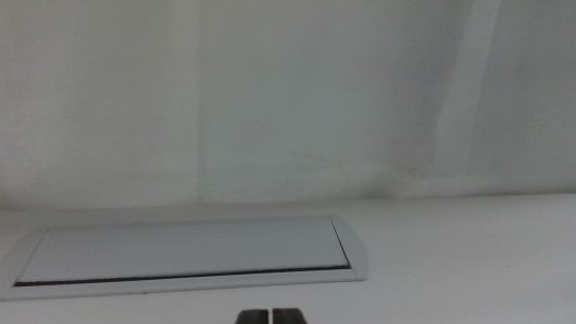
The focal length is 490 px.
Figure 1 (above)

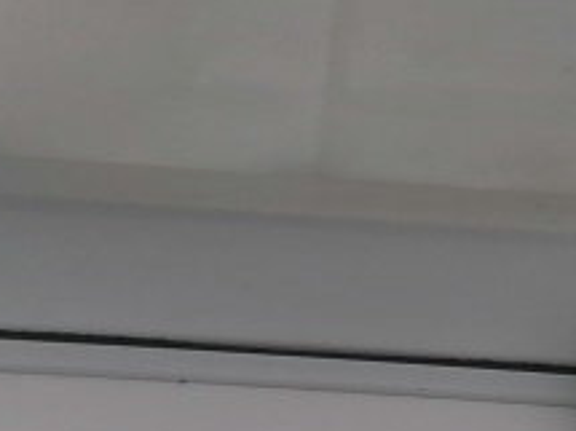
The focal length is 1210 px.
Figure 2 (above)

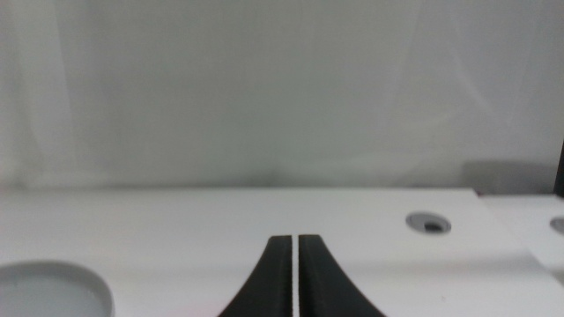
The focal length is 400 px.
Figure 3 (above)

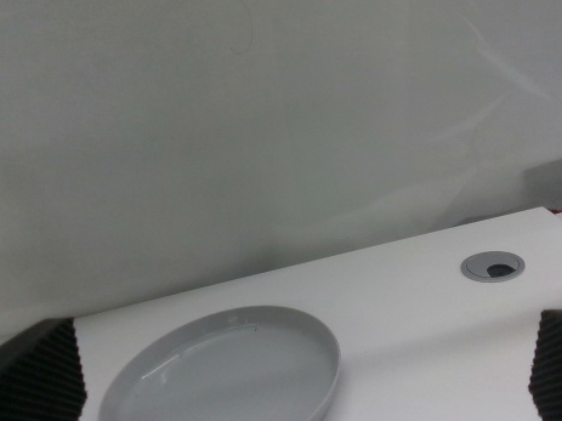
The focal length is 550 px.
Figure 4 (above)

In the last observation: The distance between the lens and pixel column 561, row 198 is 67.4 cm.
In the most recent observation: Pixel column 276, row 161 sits 59.5 cm from the camera.
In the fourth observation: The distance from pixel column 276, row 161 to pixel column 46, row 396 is 49.9 cm.
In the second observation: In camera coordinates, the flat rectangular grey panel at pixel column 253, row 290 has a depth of 49.3 cm.
